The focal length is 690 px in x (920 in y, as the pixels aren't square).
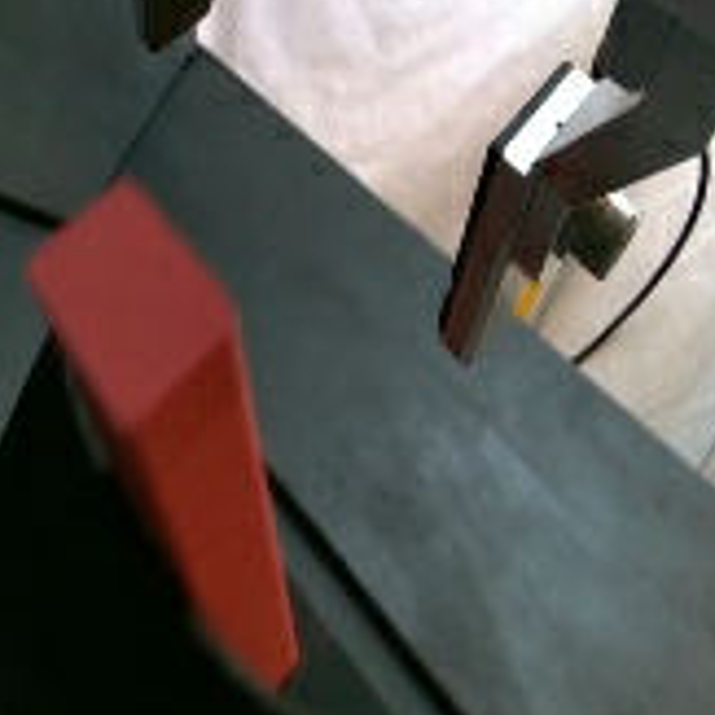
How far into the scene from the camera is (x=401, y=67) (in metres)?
0.66

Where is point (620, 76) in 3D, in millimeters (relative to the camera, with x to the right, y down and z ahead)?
(40, -32, 108)

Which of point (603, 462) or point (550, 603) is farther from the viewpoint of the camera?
point (603, 462)

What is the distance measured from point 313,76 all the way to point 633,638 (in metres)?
0.49

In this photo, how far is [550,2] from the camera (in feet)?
2.01

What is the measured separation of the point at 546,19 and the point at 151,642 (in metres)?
0.57

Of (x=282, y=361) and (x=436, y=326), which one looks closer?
(x=282, y=361)

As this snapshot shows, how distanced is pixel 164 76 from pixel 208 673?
52.5 centimetres

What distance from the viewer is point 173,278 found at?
0.13m

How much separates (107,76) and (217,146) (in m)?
0.10

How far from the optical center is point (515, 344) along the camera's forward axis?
1.595 feet

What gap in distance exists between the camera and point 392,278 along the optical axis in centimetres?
50.5

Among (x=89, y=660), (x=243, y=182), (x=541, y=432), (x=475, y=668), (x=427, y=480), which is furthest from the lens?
(x=243, y=182)

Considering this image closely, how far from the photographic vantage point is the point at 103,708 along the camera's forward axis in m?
0.17

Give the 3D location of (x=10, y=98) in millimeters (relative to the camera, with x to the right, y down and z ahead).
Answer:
(-240, -134, 441)

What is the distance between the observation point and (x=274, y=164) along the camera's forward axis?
55.5 centimetres

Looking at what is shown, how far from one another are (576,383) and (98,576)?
36.9 centimetres

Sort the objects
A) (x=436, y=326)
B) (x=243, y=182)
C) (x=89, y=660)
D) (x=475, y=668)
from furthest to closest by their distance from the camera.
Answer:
(x=243, y=182) > (x=436, y=326) > (x=475, y=668) > (x=89, y=660)

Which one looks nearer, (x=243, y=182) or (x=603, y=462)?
(x=603, y=462)

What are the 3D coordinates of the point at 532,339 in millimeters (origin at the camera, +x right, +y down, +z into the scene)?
(118, -10, 491)

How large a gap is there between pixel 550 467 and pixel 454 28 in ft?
1.14

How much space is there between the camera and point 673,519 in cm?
43.1

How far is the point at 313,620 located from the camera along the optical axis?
25.7cm
